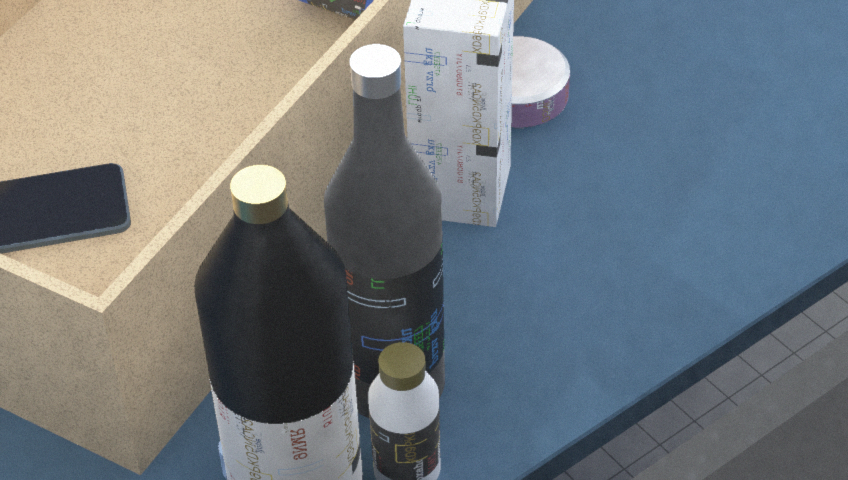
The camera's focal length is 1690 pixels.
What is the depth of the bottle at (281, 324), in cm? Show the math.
Actual size ≈ 8.5 cm
Opposite edges: (201, 331), (349, 319)
Apparent size = √((349 − 201)² + (331 − 319)²) = 148 px
Distance = focal length × actual size / apparent size = 1690 × 8.5 / 148 = 97.1 cm
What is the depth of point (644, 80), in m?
1.446
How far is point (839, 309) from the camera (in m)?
2.161
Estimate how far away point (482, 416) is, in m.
1.201
